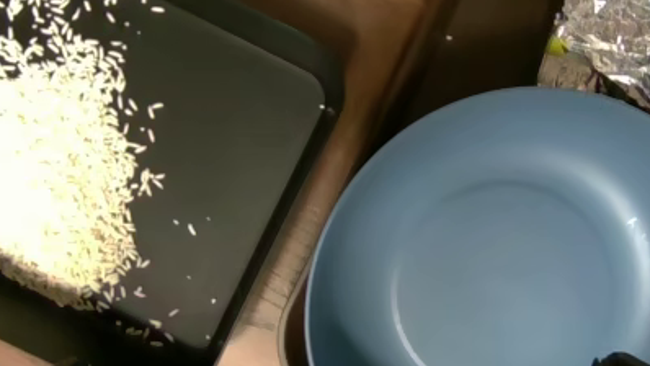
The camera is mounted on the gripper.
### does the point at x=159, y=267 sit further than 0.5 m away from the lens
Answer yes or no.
No.

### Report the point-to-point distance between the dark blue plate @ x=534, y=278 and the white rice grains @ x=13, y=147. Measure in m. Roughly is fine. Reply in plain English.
The distance from the dark blue plate @ x=534, y=278 to the white rice grains @ x=13, y=147 is 0.28 m.

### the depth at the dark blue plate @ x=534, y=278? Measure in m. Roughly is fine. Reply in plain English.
The z-distance from the camera to the dark blue plate @ x=534, y=278 is 0.27 m.

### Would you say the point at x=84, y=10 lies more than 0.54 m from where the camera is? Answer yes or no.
No.

